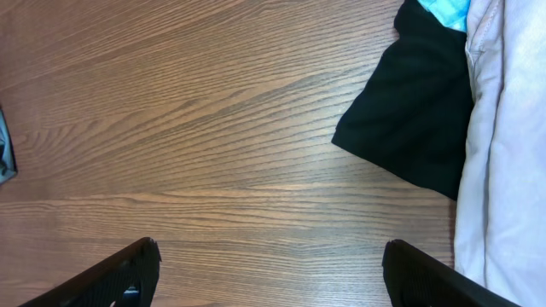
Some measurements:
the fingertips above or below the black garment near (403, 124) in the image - Below.
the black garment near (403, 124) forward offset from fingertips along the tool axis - 18.1 cm.
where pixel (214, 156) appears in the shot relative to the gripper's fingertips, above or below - Above.
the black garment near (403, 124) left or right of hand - Right.
